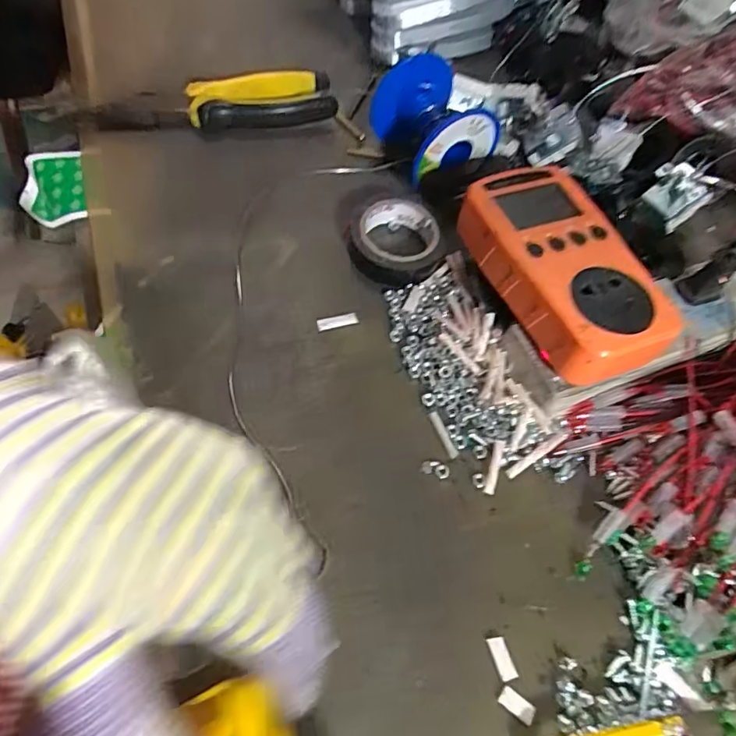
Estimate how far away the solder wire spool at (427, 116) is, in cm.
36.4
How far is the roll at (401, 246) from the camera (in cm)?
33.7
